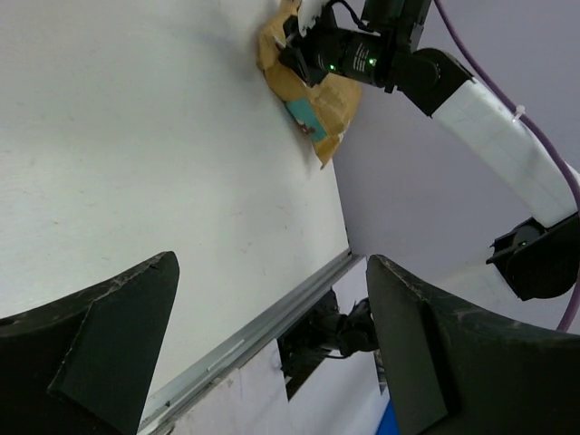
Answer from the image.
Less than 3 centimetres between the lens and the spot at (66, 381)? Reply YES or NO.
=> NO
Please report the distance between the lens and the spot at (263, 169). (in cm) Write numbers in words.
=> fifty-seven centimetres
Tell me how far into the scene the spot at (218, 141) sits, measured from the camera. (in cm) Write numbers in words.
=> forty-nine centimetres
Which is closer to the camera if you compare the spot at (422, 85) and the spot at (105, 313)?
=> the spot at (105, 313)
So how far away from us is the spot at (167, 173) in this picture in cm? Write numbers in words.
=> forty-two centimetres
